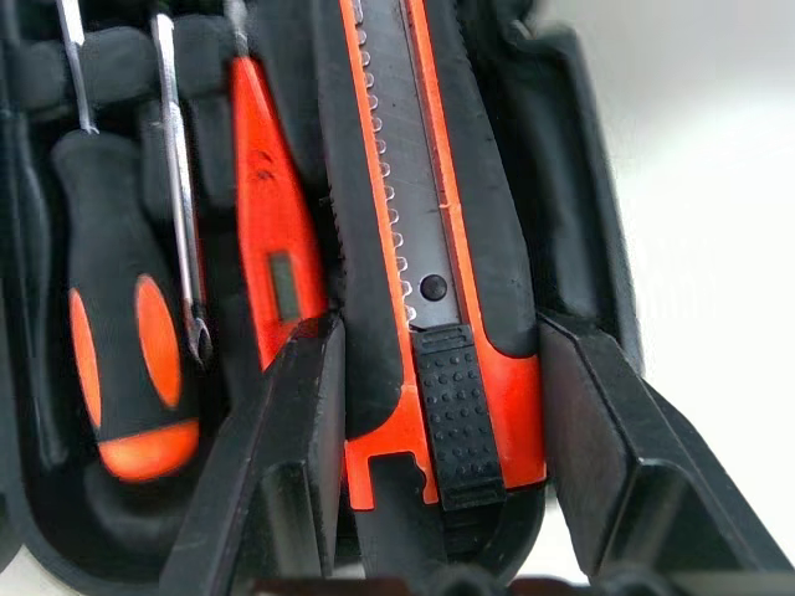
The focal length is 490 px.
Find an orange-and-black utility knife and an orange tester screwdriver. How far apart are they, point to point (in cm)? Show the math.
Orange-and-black utility knife: at (422, 236), depth ≈ 10.2 cm
Orange tester screwdriver: at (267, 236), depth ≈ 11.1 cm
Gap in the image plane ≈ 3.5 cm
Depth gap = 11.1 - 10.2 = 0.9 cm
Distance = sqrt(gap in the image plane^2 + depth gap^2) = sqrt(3.5^2 + 0.9^2) = 3.6 cm
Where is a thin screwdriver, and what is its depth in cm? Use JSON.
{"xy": [174, 188], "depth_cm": 12.0}
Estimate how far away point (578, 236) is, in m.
0.108
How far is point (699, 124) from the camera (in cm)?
14.1
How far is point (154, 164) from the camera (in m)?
0.121
